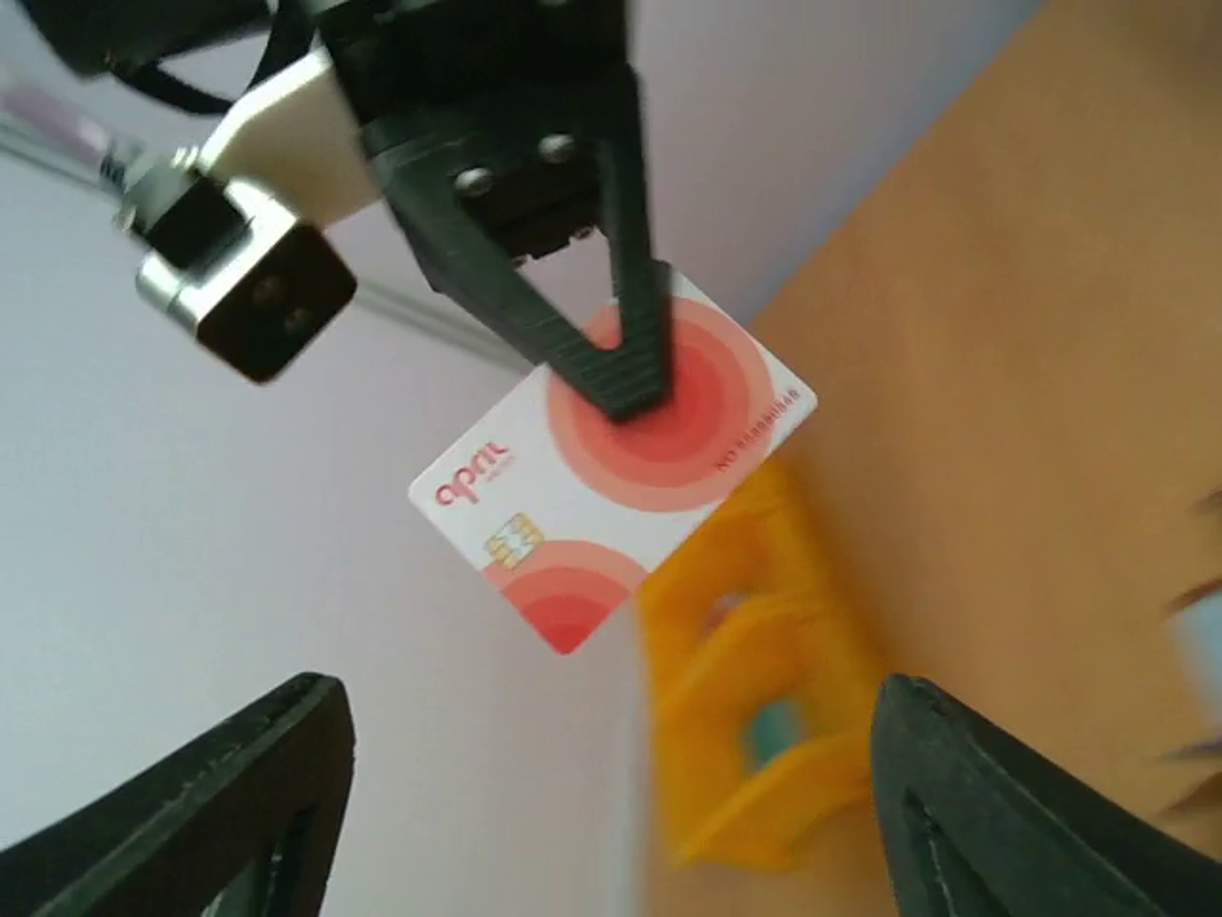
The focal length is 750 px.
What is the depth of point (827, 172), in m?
0.754
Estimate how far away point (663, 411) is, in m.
0.174
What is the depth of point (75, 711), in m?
0.578
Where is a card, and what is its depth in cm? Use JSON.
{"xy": [562, 501], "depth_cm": 16.9}
